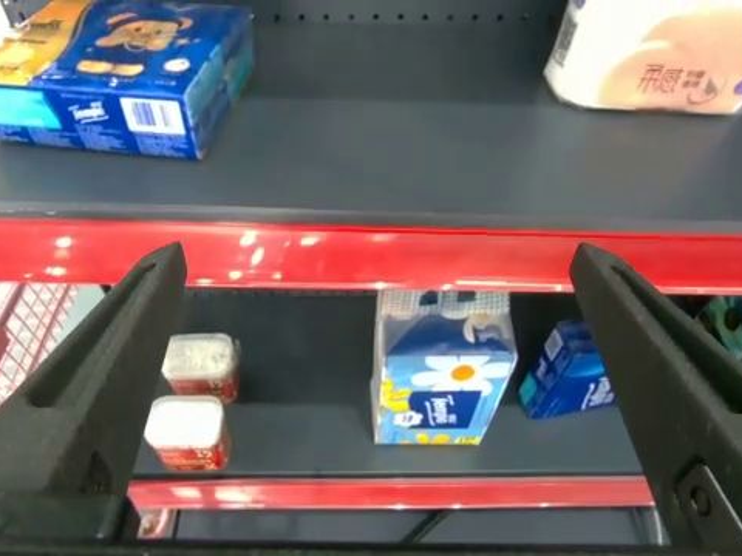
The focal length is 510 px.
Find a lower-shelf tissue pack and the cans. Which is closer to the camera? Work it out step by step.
Lower-shelf tissue pack: pixel (444, 385), depth ≈ 54.2 cm
Cans: pixel (192, 410), depth ≈ 59.7 cm
Comparison: 54.2 < 59.7
Closer: lower-shelf tissue pack
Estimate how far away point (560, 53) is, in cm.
40.4
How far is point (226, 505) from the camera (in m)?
0.64
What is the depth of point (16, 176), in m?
0.34
